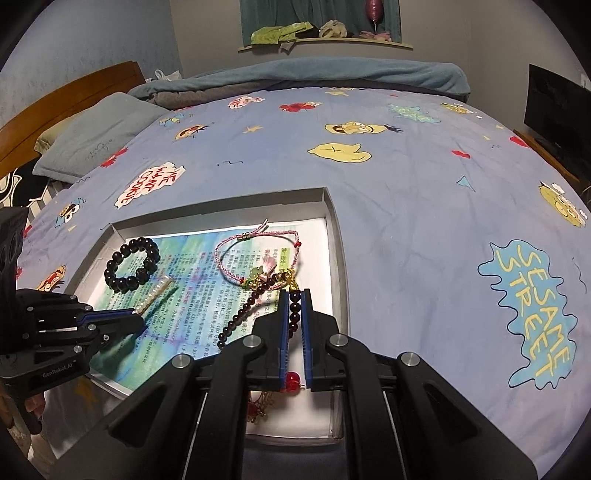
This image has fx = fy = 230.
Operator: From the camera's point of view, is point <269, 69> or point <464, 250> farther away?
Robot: Point <269, 69> is the more distant one.
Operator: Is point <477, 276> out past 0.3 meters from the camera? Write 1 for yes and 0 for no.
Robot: 0
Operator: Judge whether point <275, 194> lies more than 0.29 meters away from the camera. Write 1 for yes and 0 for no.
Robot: 0
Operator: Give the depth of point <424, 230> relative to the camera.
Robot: About 0.192 meters.
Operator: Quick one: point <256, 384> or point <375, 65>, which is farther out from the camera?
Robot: The farther one is point <375, 65>.
